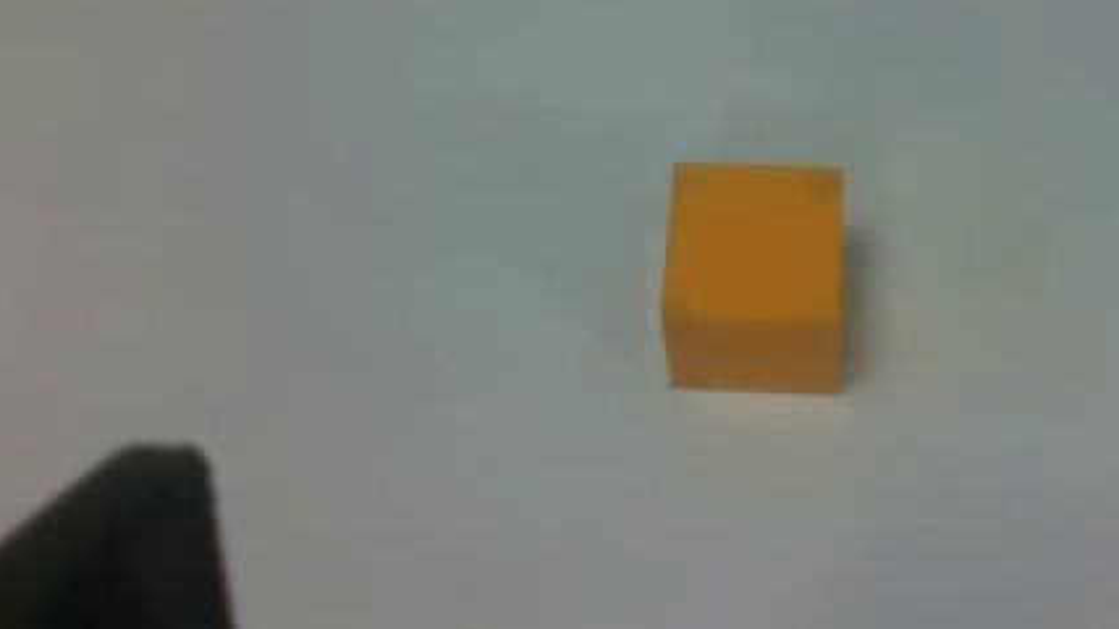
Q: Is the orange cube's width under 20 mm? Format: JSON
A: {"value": false}
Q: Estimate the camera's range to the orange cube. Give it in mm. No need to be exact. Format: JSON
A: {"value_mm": 357}
